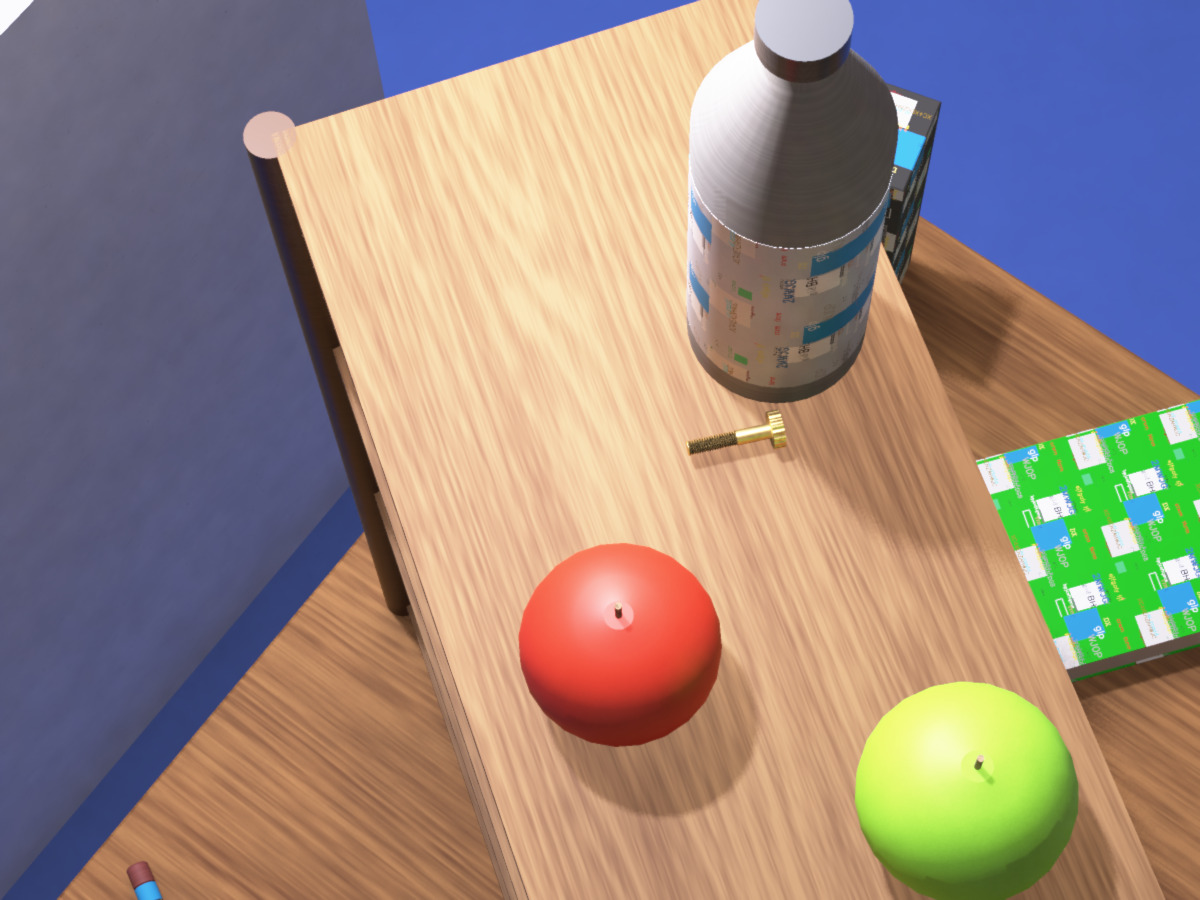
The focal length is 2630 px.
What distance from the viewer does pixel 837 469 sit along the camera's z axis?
0.978m

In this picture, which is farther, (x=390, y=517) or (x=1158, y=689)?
(x=1158, y=689)

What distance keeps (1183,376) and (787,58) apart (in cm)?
191.8

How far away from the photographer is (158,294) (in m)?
1.985

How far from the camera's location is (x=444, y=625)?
95.8cm

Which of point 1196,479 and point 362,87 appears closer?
point 1196,479

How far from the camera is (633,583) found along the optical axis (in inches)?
35.24

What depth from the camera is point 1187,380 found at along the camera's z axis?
103.71 inches

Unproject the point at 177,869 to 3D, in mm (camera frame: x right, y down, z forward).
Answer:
(-242, 241, 1507)

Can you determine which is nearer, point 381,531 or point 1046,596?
point 381,531

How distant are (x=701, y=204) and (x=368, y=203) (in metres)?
0.193

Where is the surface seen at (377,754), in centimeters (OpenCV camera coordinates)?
(-13.0, 17.7, 153.0)

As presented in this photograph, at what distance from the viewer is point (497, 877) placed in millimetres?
1484

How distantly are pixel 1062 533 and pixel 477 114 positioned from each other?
2.028 feet

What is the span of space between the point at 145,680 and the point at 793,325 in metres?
1.622

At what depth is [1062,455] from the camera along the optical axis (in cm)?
155.3

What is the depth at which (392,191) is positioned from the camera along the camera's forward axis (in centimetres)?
102.5
